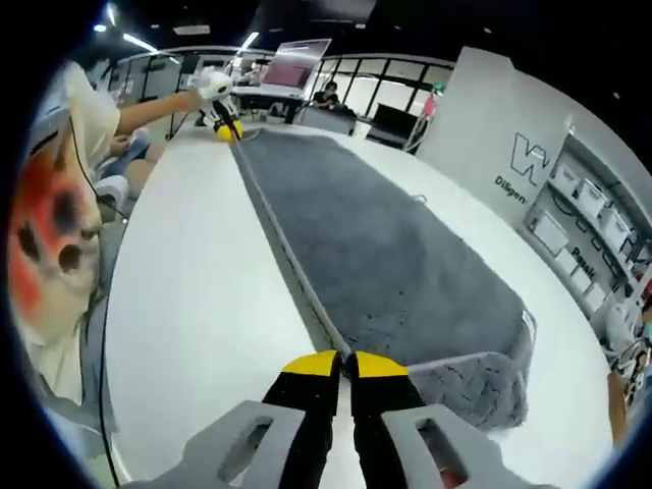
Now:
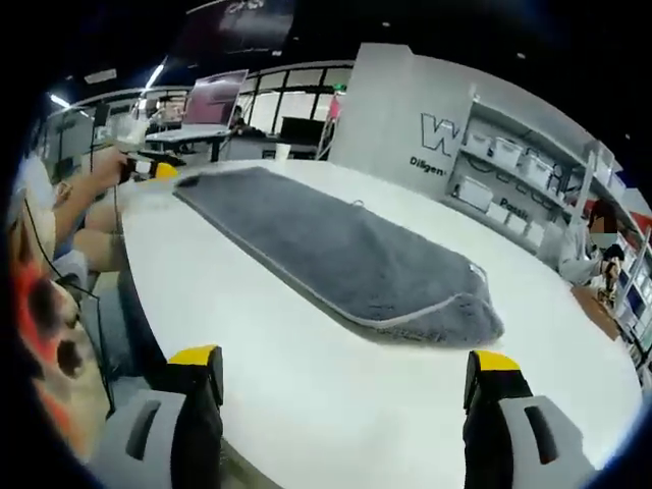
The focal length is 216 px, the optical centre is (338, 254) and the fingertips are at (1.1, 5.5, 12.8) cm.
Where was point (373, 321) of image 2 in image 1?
[347, 344]
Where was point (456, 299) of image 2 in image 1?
[486, 357]
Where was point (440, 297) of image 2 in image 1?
[465, 347]
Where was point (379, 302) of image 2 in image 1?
[377, 323]
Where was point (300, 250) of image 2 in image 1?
[316, 229]
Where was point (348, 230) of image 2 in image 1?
[391, 225]
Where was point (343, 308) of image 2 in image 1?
[327, 313]
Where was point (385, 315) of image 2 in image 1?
[375, 342]
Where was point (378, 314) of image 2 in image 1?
[365, 337]
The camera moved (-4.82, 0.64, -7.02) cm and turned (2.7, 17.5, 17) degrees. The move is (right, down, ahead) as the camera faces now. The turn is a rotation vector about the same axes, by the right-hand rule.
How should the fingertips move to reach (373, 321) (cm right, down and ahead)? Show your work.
Same point in image 1: (347, 344)
Lens distortion: small
With the camera's turn undone = (347, 344) rotated by (-2.7, -17.5, -17) degrees = (309, 361)
Shift in x = 309 - 373 = -64 px
Pixels from centre = 309 - 338 = -29 px
Depth = (focal length * move right - pixels from centre * move ahead) / shift = (216 * (-4.82) - (-29) * (-7.02)) / (-64) = (-1041.12 - 203.58) / (-64) = -1244.7 / (-64) = 19.4 cm
Right of the camera ~ 3.3 cm
Down from the camera ~ 6.3 cm
From the fingertips = (right, down, depth) - fingertips = (3.3, 6.3, 19.4) - (1.1, 5.5, 12.8) = (2.2, 0.8, 6.6) cm
Between the fingers? no
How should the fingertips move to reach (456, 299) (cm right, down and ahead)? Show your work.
Same point in image 1: (486, 357)
Lens distortion: too large to triangulate
Depth by eye ~ 24.6 cm
Right of the camera ~ 15.4 cm
Down from the camera ~ 5.8 cm
From the fingertips = (right, down, depth) - fingertips = (15.4, 5.8, 24.6) - (1.1, 5.5, 12.8) = (14.3, 0.3, 11.8) cm
Between the fingers? no
